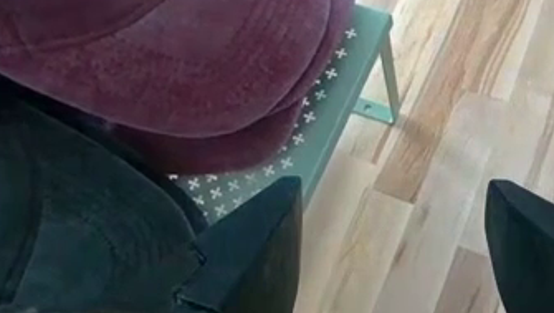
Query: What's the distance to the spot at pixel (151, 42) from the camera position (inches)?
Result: 10.3 in
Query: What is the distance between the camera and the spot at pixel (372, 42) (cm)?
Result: 33.7 cm
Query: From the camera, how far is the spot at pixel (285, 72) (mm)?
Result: 284 mm
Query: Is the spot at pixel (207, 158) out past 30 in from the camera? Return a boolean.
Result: false
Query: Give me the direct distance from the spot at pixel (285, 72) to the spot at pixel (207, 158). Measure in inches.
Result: 2.6 in
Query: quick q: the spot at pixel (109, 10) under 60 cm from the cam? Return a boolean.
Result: true
